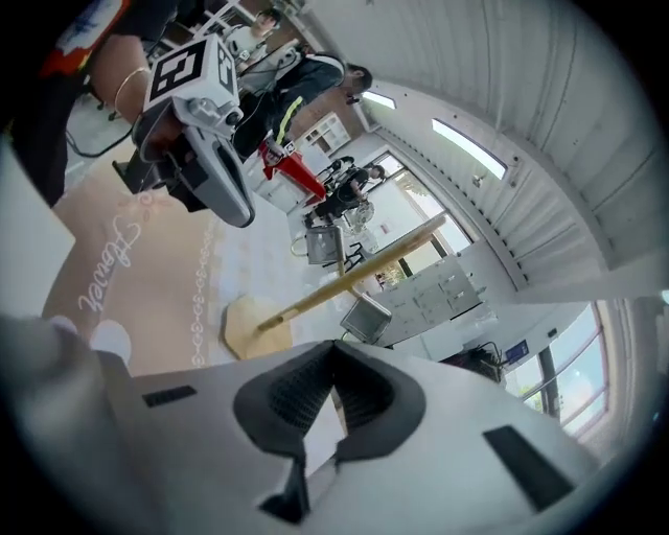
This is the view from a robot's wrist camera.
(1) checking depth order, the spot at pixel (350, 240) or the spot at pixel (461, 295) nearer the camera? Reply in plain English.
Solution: Pretty sure it's the spot at pixel (461, 295).
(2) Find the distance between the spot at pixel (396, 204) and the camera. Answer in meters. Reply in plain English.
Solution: The camera is 3.72 metres from the spot at pixel (396, 204).
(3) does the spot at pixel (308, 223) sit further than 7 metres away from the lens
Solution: No.
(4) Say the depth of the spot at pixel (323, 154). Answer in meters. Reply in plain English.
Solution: About 1.52 metres from the camera.
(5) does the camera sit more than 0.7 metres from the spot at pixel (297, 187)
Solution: Yes.
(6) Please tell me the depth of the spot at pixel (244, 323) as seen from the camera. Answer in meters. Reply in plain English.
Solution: 0.27 metres or so.
